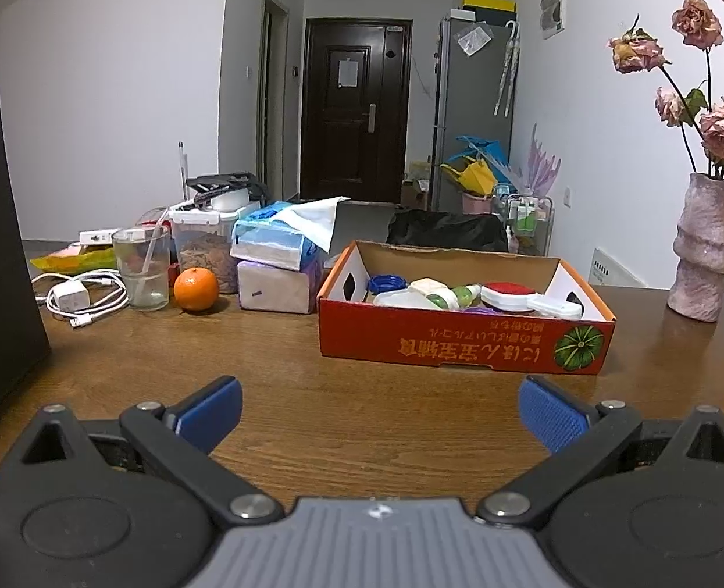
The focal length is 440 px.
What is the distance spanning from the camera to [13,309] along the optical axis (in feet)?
1.196

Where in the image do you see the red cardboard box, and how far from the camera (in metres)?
(466, 344), 0.443 metres

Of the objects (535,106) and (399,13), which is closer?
(535,106)

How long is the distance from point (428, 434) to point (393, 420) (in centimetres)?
3.5

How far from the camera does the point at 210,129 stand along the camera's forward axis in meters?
2.534

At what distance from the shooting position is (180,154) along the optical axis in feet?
8.486

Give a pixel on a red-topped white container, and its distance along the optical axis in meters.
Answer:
[505, 293], 0.535 meters

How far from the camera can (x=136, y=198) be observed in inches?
106.64

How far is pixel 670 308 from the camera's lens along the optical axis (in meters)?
0.613

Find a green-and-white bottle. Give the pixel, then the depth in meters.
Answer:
[451, 296], 0.538 meters

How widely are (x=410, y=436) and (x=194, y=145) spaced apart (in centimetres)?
271.2

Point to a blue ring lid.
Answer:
(387, 284)

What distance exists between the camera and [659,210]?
3.517 feet

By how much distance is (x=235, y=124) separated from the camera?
2821 millimetres

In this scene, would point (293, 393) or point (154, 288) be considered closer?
point (293, 393)

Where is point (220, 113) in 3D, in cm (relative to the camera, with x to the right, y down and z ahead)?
(-92.1, -114.5, 252.8)

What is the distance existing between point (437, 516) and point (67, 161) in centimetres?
355.8

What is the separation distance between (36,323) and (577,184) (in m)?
1.927

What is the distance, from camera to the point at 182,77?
2.398 meters

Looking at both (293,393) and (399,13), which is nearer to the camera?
(293,393)

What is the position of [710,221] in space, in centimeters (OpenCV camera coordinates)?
(53.9, -10.5, 50.7)
